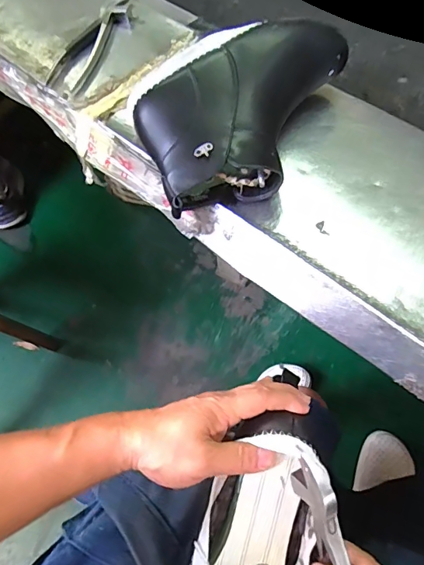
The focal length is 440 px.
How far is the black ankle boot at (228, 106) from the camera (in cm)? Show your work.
Endpoints: (334, 28), (175, 217)
Physical size ≈ 26.2 cm
Size in pixels = sqrt((334 - 175)^2 + (217 - 28)^2) = 247 px
Distance = focal length * physical size / size in pixels = 440 * 26.2 / 247 = 46.7 cm
